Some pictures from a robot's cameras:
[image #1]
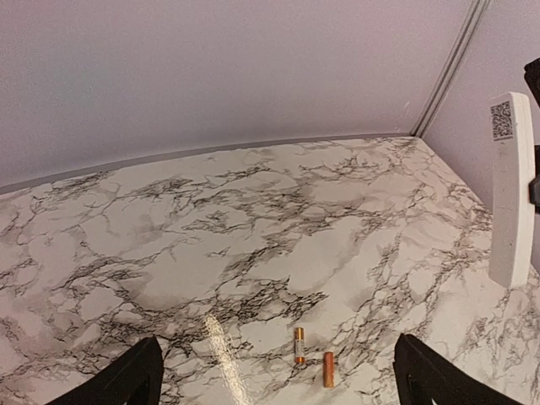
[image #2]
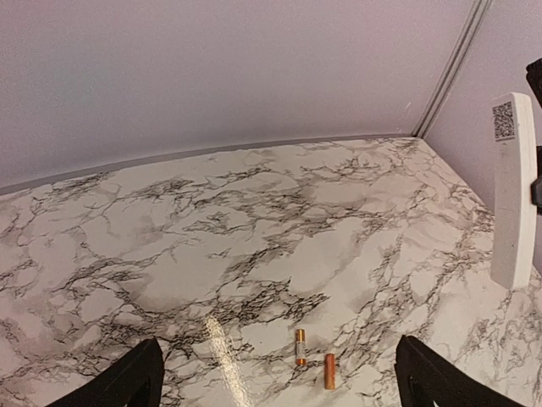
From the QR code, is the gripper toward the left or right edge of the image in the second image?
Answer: Left.
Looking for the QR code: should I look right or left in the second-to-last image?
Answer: Right.
